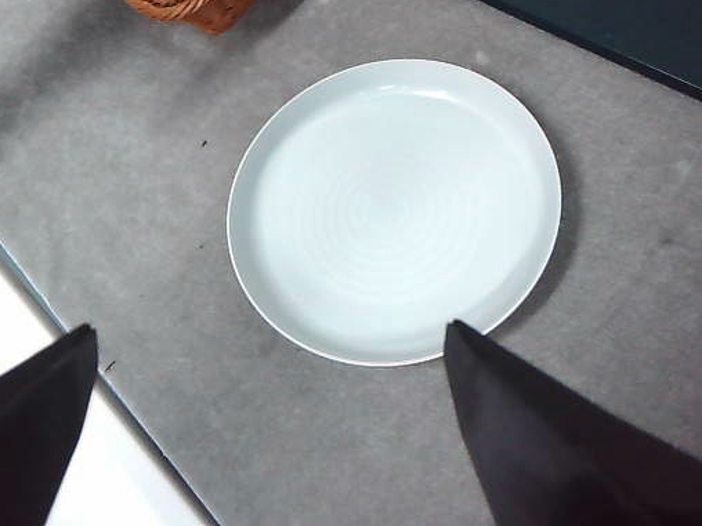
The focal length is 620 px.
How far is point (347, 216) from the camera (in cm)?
36.7
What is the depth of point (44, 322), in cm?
41.5
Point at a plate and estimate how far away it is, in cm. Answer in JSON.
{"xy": [393, 214], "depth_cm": 35.8}
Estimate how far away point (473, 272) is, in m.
0.328
